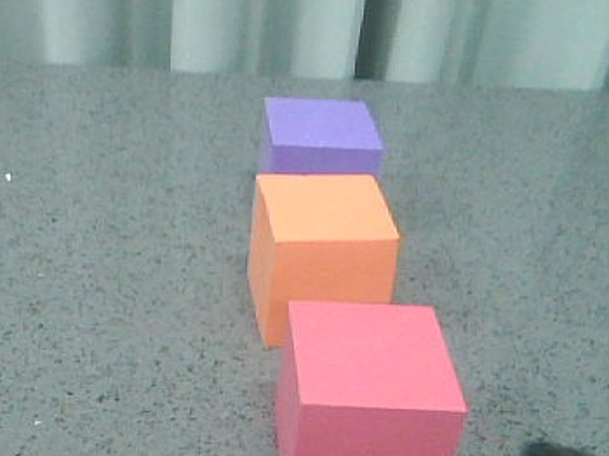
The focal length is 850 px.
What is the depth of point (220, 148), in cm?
57.3
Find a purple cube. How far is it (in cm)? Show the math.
Position in the image: (314, 136)
Edge pixels: (265, 135), (378, 137)
Size in pixels = sqrt((378 - 265)^2 + (137 - 135)^2) = 113 px
True size ≈ 6.3 cm
Distance from the camera = focal length * true size / size in pixels = 850 * 6.3 / 113 = 47.4 cm
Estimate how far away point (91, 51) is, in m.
0.66
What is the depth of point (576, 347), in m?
0.43
